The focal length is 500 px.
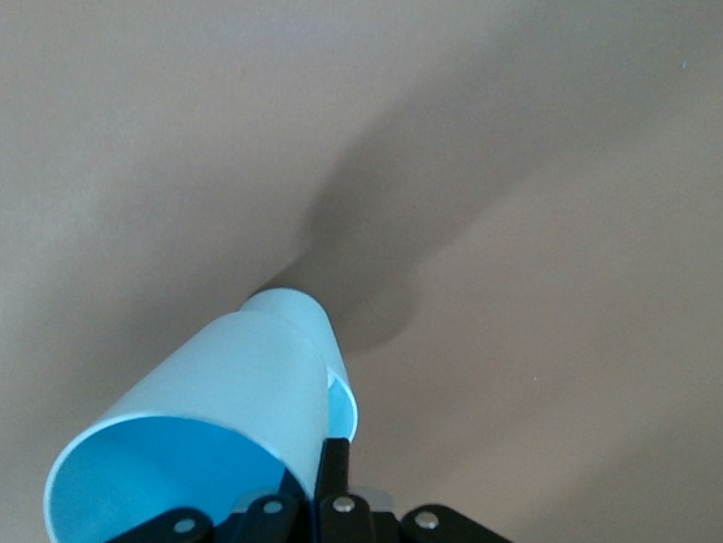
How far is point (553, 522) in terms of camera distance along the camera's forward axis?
386 mm

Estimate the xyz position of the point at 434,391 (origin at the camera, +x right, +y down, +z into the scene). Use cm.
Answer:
(4.7, 7.8, 32.6)

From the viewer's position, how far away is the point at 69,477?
14.2cm

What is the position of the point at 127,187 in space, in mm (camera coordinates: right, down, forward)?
(-118, -42, 253)

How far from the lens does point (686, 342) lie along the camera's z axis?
325 mm

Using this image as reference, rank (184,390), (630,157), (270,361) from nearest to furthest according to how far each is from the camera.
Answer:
(184,390), (270,361), (630,157)

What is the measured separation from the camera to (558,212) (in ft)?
0.923

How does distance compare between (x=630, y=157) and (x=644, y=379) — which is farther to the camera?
(x=644, y=379)

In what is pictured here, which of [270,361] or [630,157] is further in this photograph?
[630,157]

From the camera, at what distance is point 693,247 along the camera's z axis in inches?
11.71

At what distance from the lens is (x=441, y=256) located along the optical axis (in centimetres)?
28.7

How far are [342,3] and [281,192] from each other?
94 millimetres

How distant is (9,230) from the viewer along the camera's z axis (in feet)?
0.832

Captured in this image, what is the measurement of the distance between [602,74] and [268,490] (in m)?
0.246

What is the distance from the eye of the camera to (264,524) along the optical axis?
109 mm

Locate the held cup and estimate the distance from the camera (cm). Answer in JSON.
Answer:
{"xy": [216, 413], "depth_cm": 12.4}

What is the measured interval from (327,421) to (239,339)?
4.1 cm

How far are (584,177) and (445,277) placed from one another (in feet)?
0.304
